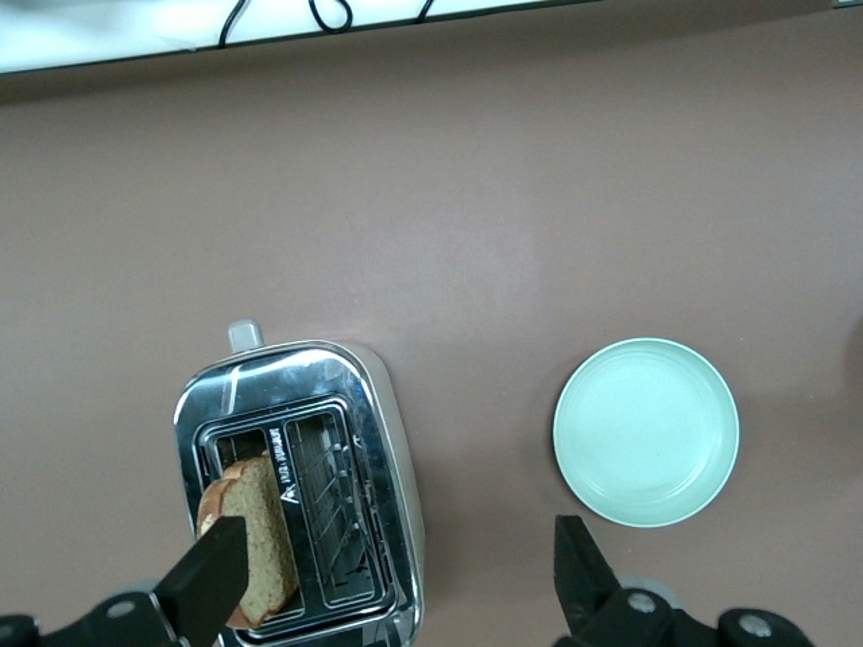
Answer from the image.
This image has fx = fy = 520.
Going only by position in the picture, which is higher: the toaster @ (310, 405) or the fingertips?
The toaster @ (310, 405) is higher in the picture.
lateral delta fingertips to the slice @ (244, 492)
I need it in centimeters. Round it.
Roughly 12 centimeters to the left for the slice @ (244, 492).
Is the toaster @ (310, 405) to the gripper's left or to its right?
Left, no doubt.
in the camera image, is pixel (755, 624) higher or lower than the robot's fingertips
Pixel (755, 624) is lower in the camera image.
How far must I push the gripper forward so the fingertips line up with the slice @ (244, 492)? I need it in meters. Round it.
It's 0.20 meters.
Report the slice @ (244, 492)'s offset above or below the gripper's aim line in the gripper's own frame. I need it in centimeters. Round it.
The up/down offset of the slice @ (244, 492) from the tool axis, in the tool frame, is 7 centimeters down.
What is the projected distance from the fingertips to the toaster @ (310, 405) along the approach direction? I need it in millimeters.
The toaster @ (310, 405): 217 millimeters.
